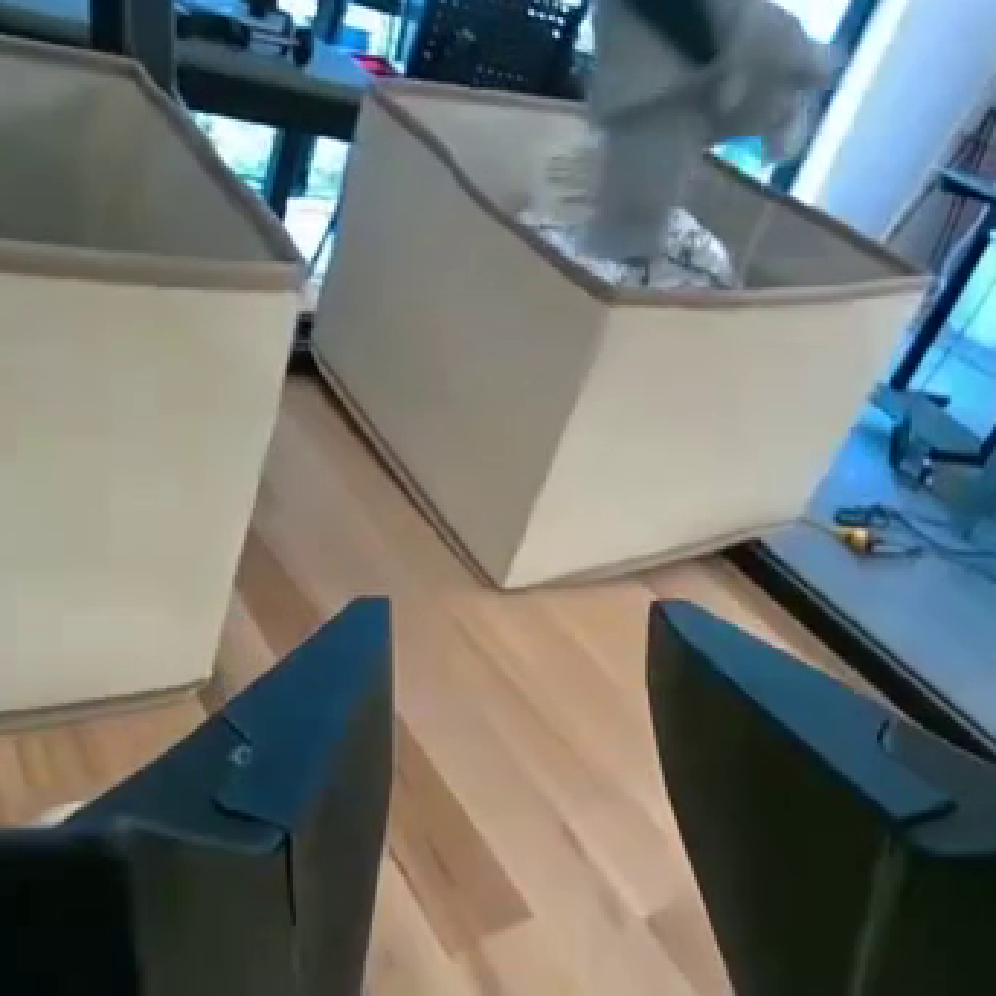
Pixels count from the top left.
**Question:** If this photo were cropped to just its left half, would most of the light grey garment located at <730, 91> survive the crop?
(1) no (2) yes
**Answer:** 1

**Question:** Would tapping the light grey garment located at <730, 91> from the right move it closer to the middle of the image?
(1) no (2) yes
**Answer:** 2

